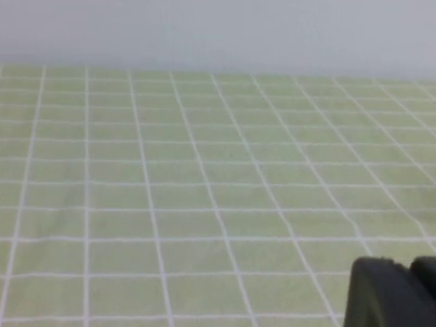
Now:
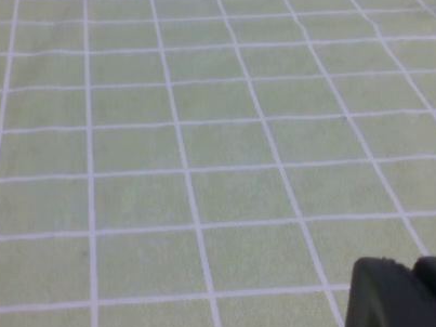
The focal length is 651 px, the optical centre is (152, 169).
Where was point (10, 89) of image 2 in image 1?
[12, 275]
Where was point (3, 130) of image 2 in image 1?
[3, 318]
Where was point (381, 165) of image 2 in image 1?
out of view
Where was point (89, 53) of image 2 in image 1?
[88, 241]
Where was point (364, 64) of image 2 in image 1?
[345, 263]
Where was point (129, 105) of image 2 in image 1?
[125, 296]
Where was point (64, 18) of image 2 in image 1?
[67, 205]
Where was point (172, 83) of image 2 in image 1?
[166, 275]
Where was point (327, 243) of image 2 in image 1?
out of view
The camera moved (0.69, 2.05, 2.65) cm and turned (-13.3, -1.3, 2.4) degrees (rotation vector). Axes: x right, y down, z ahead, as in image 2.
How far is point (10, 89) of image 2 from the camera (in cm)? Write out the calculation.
In image 1: (12, 275)
Lens distortion: small
With the camera's turn undone = (12, 275) rotated by (13.3, 1.3, -2.4) degrees = (30, 128)
Parallax in y = 128 - 89 = 39 px
Pixels from centre = 128 - 169 = -41 px
Depth = (focal length × move down - pixels from centre × move ahead) / parallax = (651 × 2.05 - (-41) × 2.65) / 39 = (1334.55 - (-108.65)) / 39 = 1443.2 / 39 = 37.0 cm
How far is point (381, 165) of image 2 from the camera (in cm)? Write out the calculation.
In image 1: out of view, so can't triangulate
Depth by eye ≈ 33.5 cm
